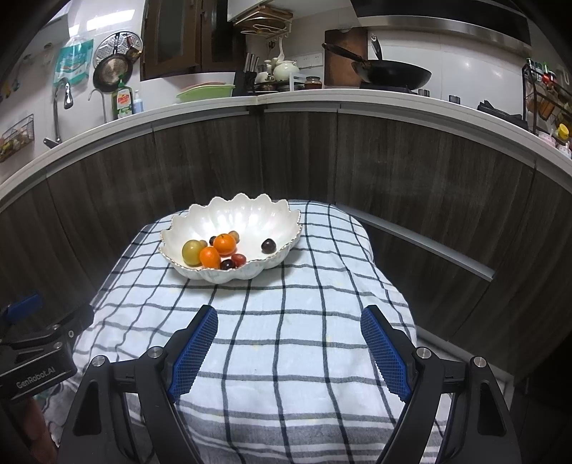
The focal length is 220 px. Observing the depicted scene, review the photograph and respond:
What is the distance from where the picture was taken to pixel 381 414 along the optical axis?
0.561 ft

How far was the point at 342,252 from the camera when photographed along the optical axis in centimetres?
42.6

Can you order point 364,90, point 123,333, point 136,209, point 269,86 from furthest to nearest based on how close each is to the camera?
point 269,86
point 136,209
point 364,90
point 123,333

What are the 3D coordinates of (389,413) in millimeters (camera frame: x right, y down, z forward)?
(110, 182, 171)

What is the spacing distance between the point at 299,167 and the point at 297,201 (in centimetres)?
22.4

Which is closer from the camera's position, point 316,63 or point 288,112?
point 288,112

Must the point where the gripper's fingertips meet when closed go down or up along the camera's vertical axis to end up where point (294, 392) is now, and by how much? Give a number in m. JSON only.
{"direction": "down", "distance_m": 0.130}

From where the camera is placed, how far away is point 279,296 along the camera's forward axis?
34.6cm

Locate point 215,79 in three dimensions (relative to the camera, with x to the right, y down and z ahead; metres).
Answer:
(-0.458, -1.038, 1.016)

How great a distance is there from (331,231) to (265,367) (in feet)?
1.102

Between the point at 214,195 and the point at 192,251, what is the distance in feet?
1.664

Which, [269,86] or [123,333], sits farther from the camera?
[269,86]

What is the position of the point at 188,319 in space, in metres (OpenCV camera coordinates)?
(-0.155, 0.112, 0.302)

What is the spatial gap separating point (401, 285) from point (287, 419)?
632mm

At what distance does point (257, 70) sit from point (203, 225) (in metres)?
1.205

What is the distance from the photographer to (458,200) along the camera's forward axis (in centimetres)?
43.8

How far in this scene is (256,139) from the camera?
848 millimetres

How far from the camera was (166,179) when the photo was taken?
0.648 metres

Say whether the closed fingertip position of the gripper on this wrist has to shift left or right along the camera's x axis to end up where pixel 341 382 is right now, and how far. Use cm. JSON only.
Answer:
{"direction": "right", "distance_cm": 6.0}

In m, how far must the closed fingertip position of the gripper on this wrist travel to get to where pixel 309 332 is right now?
0.177

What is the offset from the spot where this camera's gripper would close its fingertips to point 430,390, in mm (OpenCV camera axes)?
(44, 10, -80)

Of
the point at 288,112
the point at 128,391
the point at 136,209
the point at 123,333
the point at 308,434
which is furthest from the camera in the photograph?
the point at 288,112

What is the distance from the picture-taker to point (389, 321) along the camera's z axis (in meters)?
0.278

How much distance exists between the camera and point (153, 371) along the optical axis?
0.192 ft

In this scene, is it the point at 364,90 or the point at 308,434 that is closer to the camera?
the point at 308,434

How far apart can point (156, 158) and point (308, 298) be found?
647 millimetres

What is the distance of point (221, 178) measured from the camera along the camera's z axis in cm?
81.5
